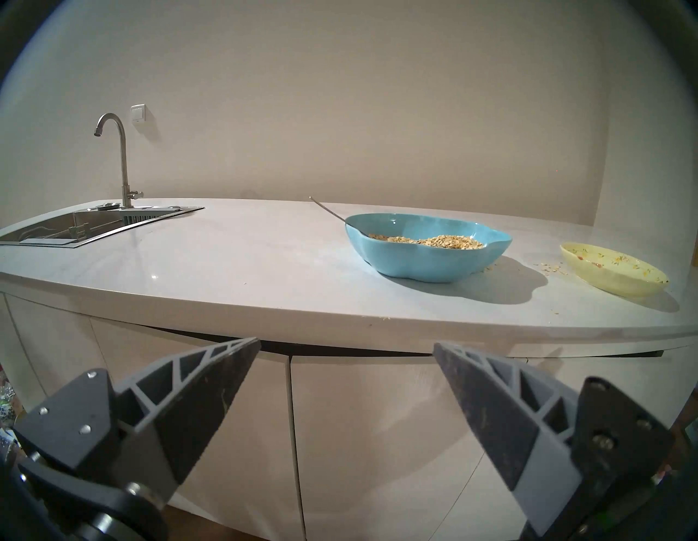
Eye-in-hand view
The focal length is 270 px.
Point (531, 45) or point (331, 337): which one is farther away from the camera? Point (531, 45).
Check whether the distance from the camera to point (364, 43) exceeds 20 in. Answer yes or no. Yes.
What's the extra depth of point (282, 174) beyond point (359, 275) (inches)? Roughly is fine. Around 32 in.
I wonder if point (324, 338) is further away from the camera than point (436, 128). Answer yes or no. No.
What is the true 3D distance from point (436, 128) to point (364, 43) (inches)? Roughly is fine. Around 18 in.
